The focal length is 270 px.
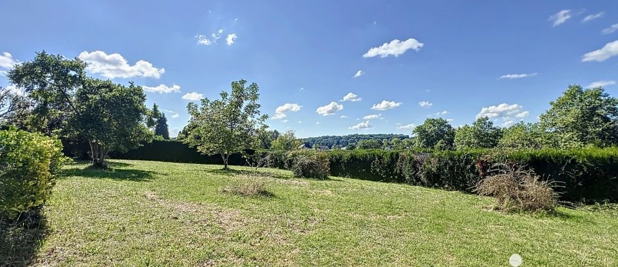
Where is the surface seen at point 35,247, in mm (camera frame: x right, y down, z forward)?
(-3366, 1404, 3344)

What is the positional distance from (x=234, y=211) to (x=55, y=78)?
38.0ft

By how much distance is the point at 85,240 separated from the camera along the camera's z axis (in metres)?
3.62

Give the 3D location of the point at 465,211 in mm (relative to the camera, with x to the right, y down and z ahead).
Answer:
(3877, 1935, 6742)

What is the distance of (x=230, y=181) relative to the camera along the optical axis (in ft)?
31.6

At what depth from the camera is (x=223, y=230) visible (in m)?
4.34

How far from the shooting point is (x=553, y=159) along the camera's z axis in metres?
8.47

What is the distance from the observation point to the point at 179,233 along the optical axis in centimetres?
407

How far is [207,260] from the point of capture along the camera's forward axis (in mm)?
3324

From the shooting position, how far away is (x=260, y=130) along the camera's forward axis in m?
15.6

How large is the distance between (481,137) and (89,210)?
44346 mm

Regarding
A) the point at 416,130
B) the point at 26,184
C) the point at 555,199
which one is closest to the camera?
the point at 26,184

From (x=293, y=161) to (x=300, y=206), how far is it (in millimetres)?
10722

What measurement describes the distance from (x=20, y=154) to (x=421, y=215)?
6.80 m

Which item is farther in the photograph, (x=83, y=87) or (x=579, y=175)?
(x=83, y=87)

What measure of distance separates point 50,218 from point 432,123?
2079 inches

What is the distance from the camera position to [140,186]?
25.2 feet

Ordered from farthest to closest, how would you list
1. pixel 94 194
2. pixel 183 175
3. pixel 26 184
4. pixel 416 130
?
pixel 416 130 → pixel 183 175 → pixel 94 194 → pixel 26 184

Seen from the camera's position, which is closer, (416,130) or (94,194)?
(94,194)

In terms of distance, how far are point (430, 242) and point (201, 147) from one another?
14.1 meters

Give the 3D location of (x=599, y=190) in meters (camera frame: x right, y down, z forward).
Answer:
(8.35, 1.63, 7.80)

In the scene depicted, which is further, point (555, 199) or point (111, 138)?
point (111, 138)

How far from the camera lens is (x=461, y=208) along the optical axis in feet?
23.5
